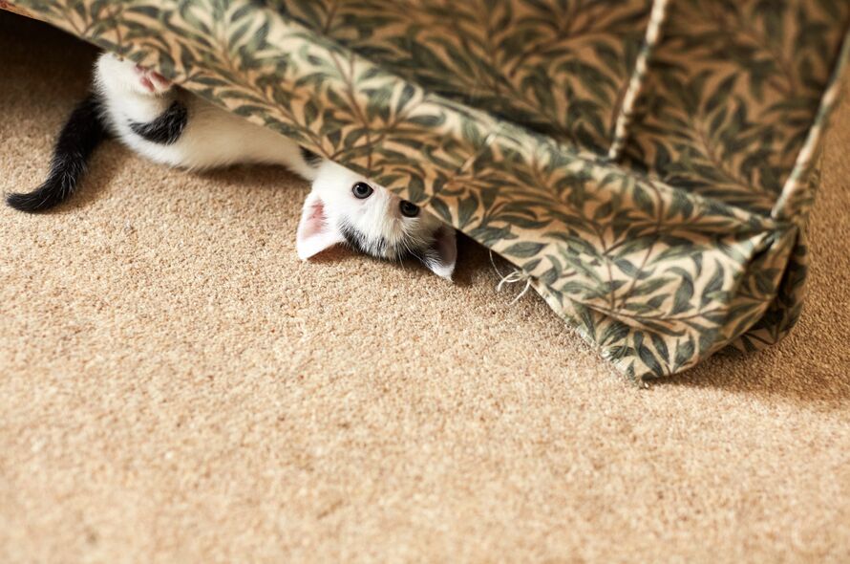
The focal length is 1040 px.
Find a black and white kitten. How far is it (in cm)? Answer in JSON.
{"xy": [224, 145], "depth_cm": 59.2}
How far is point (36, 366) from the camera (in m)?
0.49
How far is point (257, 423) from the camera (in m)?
0.48
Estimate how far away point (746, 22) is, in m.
0.42
